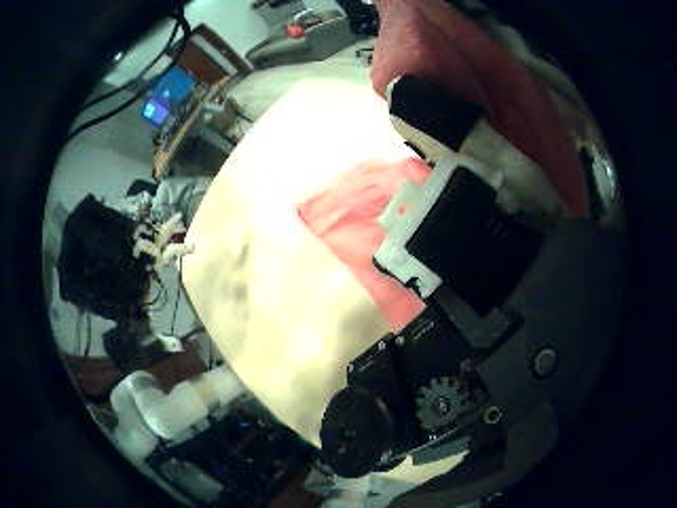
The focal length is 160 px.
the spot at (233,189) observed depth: 342 millimetres.
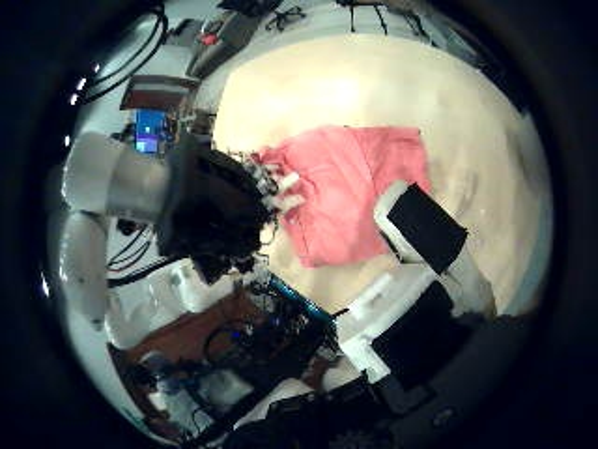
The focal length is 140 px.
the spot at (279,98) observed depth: 319 millimetres.
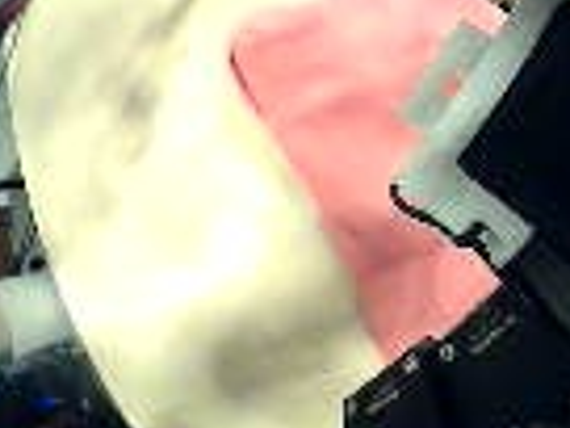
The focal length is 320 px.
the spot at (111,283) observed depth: 297 millimetres.
